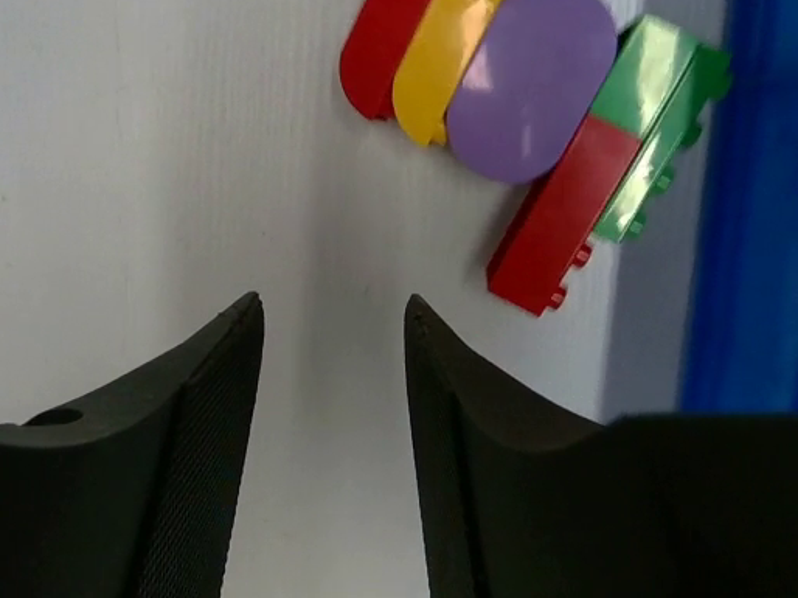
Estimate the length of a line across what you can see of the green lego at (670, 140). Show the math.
True size ≈ 6.2 cm
Opposite edges: (613, 240), (721, 53)
Size in pixels = √((721 − 613)² + (240 − 53)²) = 216 px
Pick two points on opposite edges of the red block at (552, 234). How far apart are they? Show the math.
True size ≈ 6.2 cm
Opposite edges: (515, 303), (612, 124)
Size in pixels = √((612 − 515)² + (303 − 124)²) = 204 px
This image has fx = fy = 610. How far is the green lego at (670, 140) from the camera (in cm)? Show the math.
Distance from the camera = focal length × true size ÷ size in pixels = 610 × 6.2 ÷ 216 = 17.5 cm
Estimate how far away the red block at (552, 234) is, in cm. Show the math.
Distance from the camera = focal length × true size ÷ size in pixels = 610 × 6.2 ÷ 204 = 18.5 cm
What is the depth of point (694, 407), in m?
0.21
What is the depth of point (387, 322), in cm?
23.8
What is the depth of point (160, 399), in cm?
8.4
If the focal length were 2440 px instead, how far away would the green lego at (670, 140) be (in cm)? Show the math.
Distance from the camera = focal length × true size ÷ size in pixels = 2440 × 6.2 ÷ 216 = 70.0 cm
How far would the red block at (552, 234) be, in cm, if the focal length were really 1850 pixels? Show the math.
Distance from the camera = focal length × true size ÷ size in pixels = 1850 × 6.2 ÷ 204 = 56.2 cm
